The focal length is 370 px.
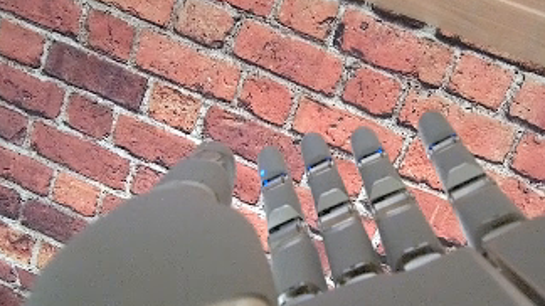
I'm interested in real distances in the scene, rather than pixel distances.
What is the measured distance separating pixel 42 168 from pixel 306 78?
505 mm

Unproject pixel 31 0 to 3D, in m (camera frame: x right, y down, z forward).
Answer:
(-0.400, -0.231, 0.687)

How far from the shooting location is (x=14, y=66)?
27.78 inches

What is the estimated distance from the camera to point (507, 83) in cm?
54.7

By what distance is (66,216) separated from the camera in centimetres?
72.6

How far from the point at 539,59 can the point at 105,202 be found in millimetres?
736

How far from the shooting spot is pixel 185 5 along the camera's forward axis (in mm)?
635

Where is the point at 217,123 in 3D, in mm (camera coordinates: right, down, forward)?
(-88, -43, 642)

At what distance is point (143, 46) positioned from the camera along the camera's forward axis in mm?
655

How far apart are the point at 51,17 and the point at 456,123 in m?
0.686

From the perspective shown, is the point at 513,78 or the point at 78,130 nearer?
the point at 513,78

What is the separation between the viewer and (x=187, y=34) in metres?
0.639

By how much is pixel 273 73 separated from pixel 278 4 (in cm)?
9.7

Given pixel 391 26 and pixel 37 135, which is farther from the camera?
pixel 37 135

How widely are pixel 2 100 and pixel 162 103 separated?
298 millimetres

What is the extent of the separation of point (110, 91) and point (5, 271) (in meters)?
0.412

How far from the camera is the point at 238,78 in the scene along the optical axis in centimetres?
62.9

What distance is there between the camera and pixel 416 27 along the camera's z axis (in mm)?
568

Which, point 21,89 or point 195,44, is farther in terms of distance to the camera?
point 21,89

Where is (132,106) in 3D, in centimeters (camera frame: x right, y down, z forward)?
(-23.5, -7.0, 67.0)

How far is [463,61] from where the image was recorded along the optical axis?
55.6 cm
